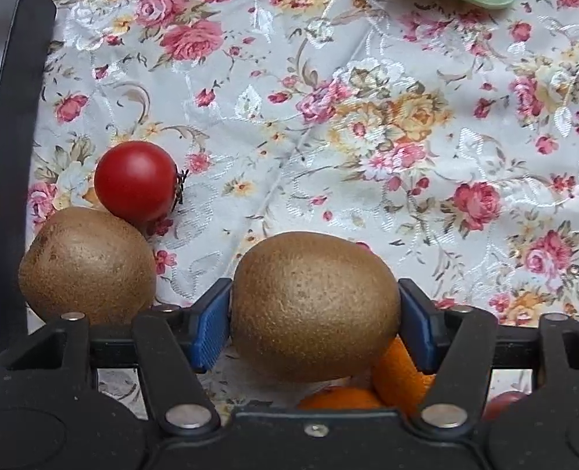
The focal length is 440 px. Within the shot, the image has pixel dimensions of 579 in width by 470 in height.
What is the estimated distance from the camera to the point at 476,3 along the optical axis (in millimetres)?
195

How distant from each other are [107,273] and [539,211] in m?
0.194

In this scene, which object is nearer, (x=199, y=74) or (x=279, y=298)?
(x=279, y=298)

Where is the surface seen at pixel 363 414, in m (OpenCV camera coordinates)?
(0.011, 0.029, 0.064)

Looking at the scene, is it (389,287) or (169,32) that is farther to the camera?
(169,32)

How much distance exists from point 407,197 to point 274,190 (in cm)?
5.9

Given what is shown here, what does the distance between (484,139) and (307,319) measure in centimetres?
13.8

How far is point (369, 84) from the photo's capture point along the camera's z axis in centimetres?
19.3

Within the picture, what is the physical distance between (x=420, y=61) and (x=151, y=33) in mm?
134

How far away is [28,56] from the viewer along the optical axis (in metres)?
0.163

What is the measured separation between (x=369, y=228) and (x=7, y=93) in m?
0.171

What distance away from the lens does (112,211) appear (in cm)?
16.4

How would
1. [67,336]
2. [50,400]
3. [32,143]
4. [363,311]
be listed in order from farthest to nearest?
1. [32,143]
2. [363,311]
3. [67,336]
4. [50,400]

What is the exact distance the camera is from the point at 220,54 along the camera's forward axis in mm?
192

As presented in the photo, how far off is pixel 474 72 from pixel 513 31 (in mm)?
47

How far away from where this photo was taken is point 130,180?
15.9 centimetres

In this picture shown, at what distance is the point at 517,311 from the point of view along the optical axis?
189mm

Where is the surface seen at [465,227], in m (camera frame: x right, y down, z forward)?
(0.081, -0.002, 0.191)

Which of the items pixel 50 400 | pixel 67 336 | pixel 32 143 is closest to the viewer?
pixel 50 400

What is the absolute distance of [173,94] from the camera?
189 mm

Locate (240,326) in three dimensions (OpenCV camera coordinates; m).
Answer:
(-0.015, 0.028, 0.128)

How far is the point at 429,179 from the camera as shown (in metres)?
0.187
